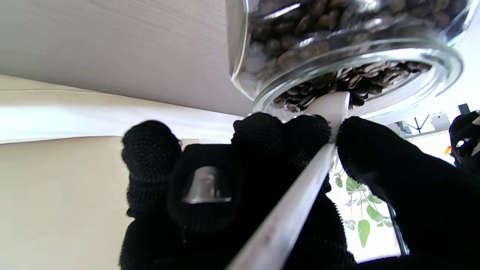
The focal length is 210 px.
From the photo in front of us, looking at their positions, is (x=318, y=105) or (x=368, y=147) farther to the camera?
(x=318, y=105)

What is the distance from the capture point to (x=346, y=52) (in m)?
0.075

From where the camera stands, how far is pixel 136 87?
296 millimetres

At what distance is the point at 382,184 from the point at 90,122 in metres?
0.334

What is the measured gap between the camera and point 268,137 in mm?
72

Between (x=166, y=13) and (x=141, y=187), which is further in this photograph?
(x=166, y=13)

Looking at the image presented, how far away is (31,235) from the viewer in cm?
21.5

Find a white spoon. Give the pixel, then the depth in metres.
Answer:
(300, 195), 0.059 metres

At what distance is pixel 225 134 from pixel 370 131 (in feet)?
1.160

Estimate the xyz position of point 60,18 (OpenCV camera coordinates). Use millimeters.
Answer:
(-165, -102, 179)

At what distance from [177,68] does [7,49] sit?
0.166 metres

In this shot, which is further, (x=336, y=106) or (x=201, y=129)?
(x=201, y=129)

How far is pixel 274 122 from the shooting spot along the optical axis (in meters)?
0.076

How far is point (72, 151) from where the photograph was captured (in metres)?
0.262

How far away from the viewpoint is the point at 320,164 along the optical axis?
0.071m

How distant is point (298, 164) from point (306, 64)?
0.120ft

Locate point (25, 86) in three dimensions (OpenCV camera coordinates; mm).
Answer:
(-276, -59, 253)

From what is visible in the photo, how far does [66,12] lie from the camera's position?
0.174 metres
